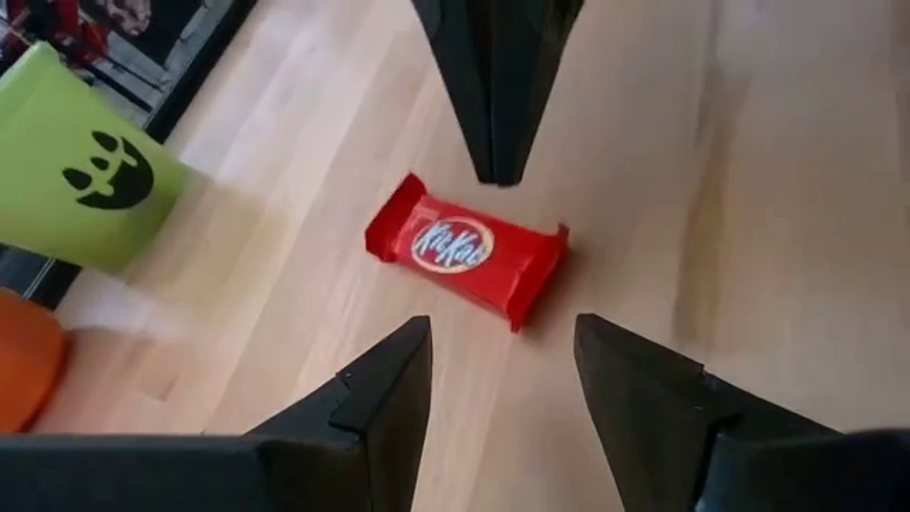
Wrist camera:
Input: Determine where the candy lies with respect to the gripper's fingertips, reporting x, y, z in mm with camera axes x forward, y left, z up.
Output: (47, 1, 20)
